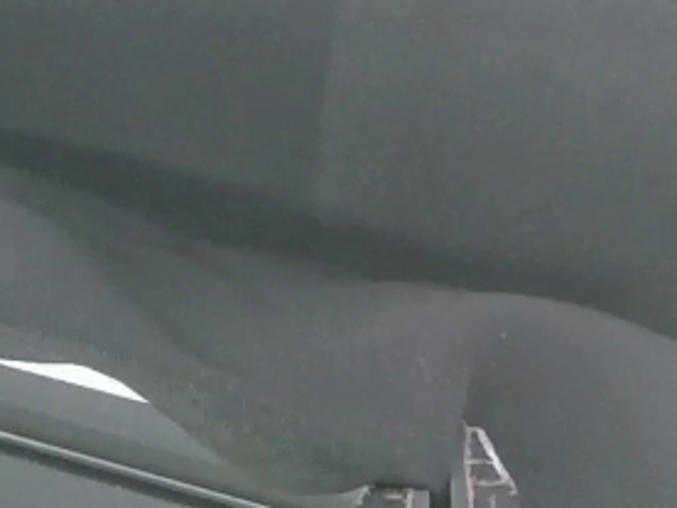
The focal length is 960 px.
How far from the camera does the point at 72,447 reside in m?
0.426

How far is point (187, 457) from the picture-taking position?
40.9cm

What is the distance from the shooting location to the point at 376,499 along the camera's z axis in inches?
4.24

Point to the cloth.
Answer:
(398, 150)

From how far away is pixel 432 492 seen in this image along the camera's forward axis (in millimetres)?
110

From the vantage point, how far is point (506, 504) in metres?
0.104
